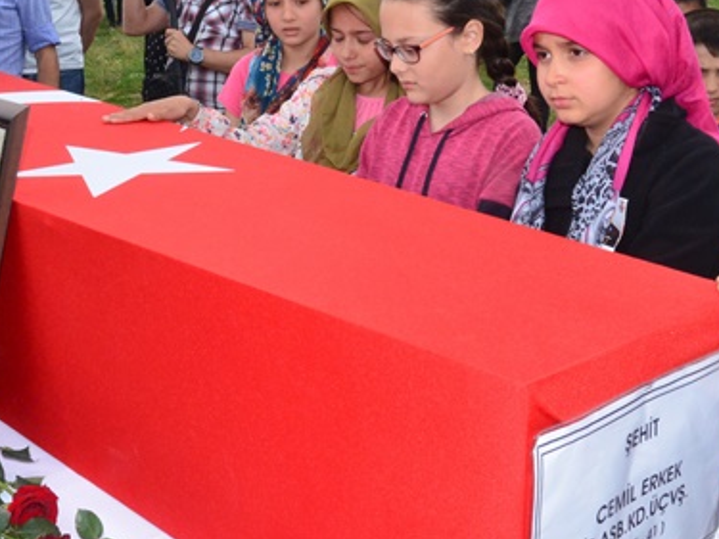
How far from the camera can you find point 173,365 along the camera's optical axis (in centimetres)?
133

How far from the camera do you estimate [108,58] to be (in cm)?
1405

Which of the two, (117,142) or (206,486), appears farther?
(117,142)

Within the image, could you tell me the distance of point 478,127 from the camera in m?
2.18

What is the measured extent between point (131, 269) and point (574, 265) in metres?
0.57

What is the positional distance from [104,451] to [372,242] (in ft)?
1.79

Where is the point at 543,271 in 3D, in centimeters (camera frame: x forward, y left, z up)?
(126, -22, 0)

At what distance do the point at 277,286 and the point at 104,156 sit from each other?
0.85 metres

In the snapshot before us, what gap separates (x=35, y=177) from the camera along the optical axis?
1.74m

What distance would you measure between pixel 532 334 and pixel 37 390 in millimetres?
961

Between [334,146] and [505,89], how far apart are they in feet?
1.49

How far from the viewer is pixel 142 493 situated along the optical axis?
1.50 meters

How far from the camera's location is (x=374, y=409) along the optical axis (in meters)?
1.06

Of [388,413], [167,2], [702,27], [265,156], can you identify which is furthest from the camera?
[167,2]

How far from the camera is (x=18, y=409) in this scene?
1.77m

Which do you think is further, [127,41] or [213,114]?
[127,41]

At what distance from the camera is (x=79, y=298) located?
149 centimetres

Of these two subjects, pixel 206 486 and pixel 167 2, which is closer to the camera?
pixel 206 486

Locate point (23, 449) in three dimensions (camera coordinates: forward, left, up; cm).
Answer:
(168, 55, -30)

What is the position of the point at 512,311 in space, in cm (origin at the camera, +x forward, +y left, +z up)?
(111, -16, -4)

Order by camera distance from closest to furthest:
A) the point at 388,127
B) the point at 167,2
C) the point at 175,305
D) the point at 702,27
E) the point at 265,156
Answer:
1. the point at 175,305
2. the point at 265,156
3. the point at 388,127
4. the point at 702,27
5. the point at 167,2

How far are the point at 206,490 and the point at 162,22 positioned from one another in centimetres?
426

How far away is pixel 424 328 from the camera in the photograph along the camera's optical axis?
41.3 inches
